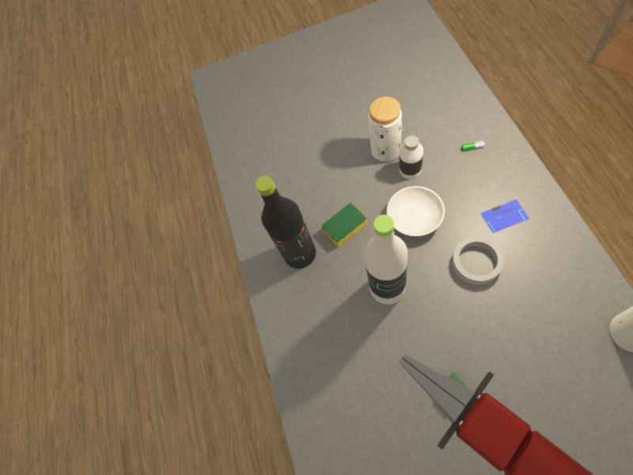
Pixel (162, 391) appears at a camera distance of 156.2 cm.
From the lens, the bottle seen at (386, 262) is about 73.2 cm away.
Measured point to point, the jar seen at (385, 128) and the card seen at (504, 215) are 32.2 cm apart.
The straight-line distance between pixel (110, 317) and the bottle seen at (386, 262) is 138.6 cm.
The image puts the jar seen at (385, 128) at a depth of 94.8 cm.
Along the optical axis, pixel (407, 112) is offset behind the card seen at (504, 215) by 16.3 cm.
